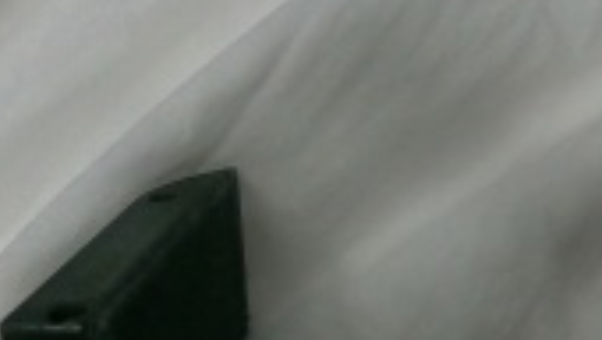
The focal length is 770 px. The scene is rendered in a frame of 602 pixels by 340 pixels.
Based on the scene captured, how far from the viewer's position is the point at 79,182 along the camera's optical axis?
0.12 meters

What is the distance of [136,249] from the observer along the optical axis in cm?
8.3

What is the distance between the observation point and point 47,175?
12.7 centimetres

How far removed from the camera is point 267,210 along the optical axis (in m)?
0.12

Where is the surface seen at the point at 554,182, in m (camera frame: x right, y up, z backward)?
(0.040, -0.002, -0.117)

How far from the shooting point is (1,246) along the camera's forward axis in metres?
0.12

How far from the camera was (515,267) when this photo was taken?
0.11m

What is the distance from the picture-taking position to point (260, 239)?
122 millimetres

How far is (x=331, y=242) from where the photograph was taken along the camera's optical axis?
0.12 meters

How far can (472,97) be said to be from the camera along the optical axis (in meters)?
0.13
